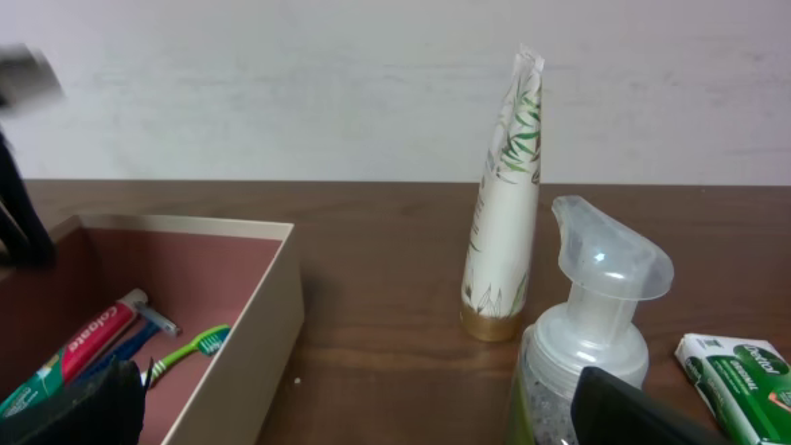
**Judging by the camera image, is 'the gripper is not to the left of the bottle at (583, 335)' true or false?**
False.

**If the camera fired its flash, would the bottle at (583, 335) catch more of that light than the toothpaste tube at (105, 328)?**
Yes.

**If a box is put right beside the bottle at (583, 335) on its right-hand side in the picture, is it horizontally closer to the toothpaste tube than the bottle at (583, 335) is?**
No.

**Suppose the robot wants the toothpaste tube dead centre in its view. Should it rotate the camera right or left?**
Left.

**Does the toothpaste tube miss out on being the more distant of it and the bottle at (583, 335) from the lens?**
No.

